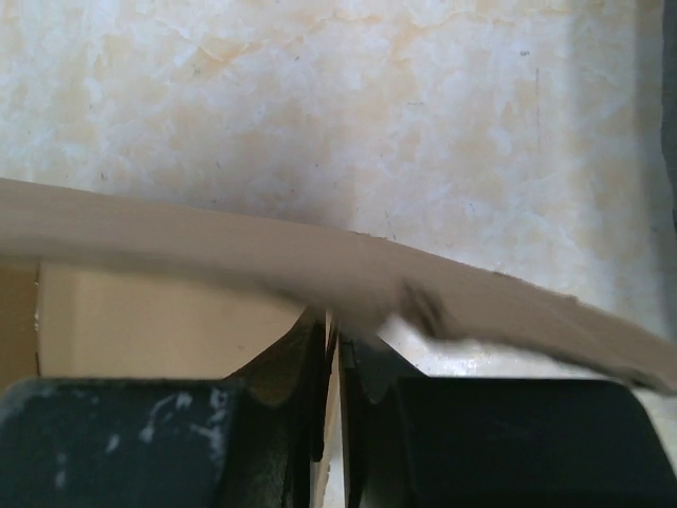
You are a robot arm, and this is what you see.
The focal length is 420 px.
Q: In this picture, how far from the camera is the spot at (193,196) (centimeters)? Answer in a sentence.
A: From the viewpoint of this photo, the spot at (193,196) is 35.2cm away.
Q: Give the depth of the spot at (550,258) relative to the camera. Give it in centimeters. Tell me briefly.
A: The depth at the spot at (550,258) is 32.3cm.
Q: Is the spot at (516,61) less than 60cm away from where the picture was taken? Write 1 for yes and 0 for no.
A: 1
